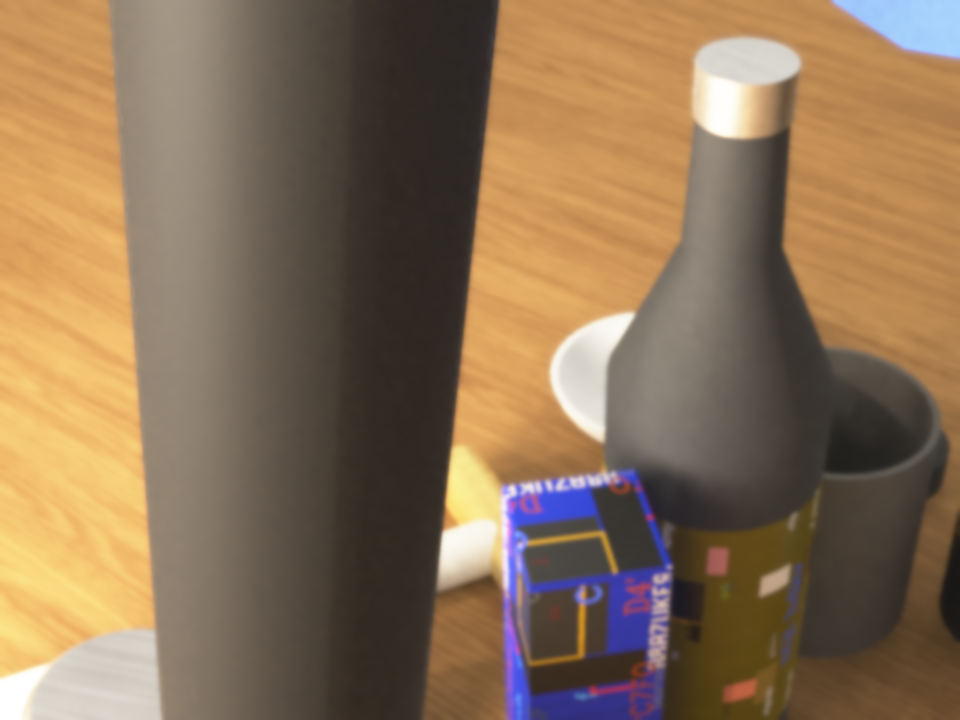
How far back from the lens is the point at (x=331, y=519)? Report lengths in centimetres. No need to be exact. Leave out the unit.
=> 27
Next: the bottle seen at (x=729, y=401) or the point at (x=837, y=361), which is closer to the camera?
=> bottle seen at (x=729, y=401)
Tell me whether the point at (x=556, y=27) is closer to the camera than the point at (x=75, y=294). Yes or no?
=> No.
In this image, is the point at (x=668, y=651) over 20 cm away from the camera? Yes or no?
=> Yes.
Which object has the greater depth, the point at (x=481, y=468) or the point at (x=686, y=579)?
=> point at (x=481, y=468)
